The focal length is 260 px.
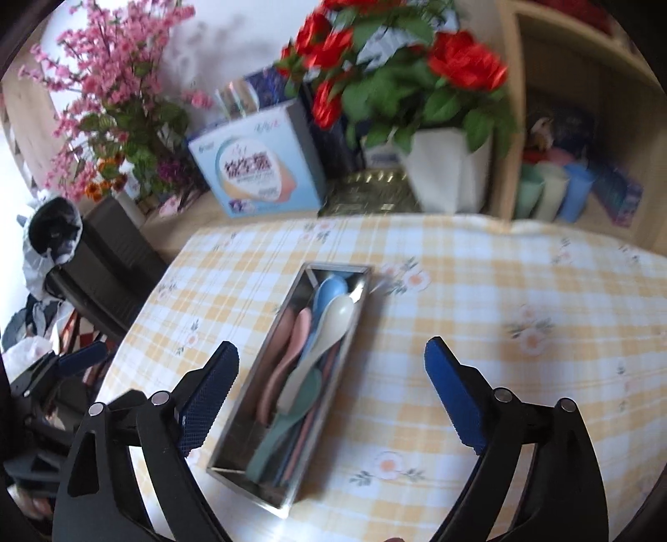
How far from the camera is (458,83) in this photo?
169mm

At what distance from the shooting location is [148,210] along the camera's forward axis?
1002mm

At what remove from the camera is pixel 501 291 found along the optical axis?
0.919 ft

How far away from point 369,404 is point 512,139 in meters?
0.366

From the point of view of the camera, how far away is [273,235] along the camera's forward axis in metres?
0.485

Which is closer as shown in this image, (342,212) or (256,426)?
(256,426)

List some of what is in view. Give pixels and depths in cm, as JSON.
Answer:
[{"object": "white spoon", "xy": [333, 317], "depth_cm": 28.9}, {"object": "tray", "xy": [250, 479], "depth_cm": 19.8}]

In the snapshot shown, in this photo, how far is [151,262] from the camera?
67.8 centimetres

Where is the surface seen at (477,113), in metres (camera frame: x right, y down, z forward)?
(0.160, -0.177, 0.203)

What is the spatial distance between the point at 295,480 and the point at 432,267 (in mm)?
305

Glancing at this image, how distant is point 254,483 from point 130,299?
67.8cm

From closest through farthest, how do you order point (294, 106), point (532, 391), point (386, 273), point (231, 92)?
point (532, 391) < point (386, 273) < point (294, 106) < point (231, 92)

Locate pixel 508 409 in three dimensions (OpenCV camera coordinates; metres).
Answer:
(0.058, 0.043, 0.060)

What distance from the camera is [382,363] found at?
268mm

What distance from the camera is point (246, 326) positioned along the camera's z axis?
35.3 centimetres

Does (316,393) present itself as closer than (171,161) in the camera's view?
Yes

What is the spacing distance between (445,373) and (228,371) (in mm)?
92

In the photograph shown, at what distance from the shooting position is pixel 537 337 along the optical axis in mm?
224
